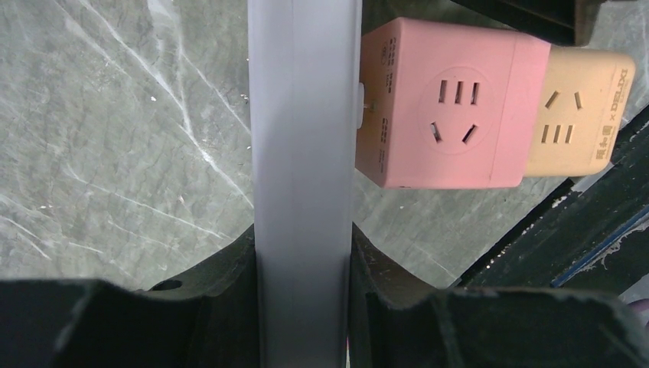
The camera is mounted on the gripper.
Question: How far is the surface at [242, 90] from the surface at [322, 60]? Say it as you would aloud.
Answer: Eleven centimetres

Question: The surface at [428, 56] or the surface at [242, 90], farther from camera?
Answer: The surface at [242, 90]

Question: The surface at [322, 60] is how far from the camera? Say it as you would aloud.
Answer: Nine centimetres

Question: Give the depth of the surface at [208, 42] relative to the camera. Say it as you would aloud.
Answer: Seventeen centimetres

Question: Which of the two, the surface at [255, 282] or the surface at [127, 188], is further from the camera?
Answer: The surface at [127, 188]

